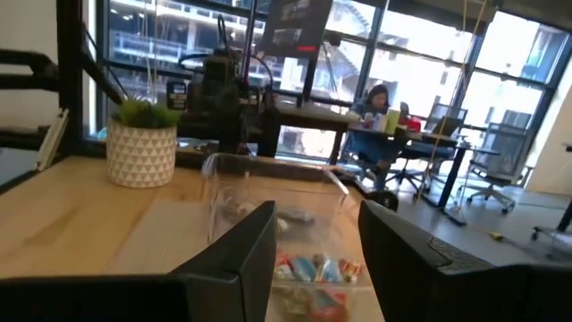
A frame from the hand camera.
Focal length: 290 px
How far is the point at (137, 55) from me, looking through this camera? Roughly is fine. About 3.20 metres
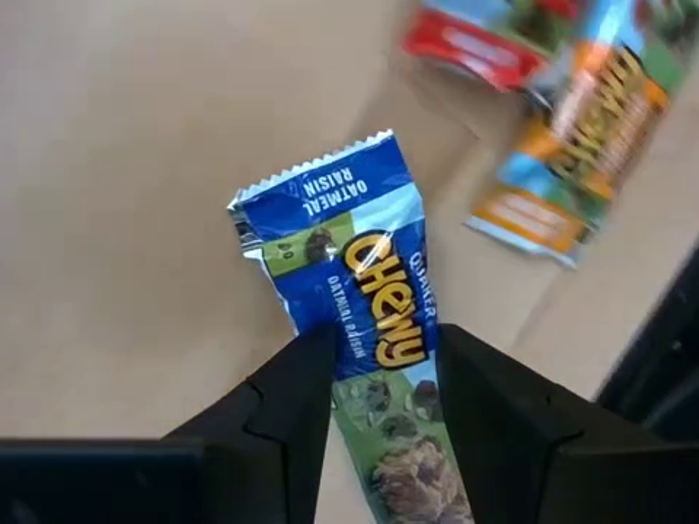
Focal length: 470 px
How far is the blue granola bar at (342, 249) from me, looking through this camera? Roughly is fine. About 0.10 metres
